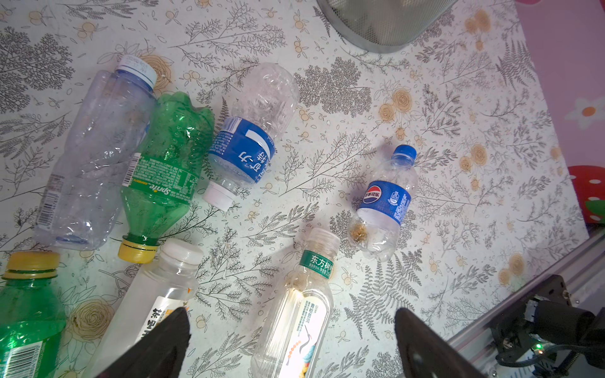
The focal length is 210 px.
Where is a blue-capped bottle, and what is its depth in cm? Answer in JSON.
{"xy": [375, 226], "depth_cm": 26.3}
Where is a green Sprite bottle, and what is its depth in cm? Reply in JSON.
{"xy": [164, 169], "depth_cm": 19.7}
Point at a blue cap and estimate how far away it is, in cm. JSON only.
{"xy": [406, 150], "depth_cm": 29.9}
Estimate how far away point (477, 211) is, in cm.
37.9
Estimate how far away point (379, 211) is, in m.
0.263
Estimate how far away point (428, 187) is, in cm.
35.5
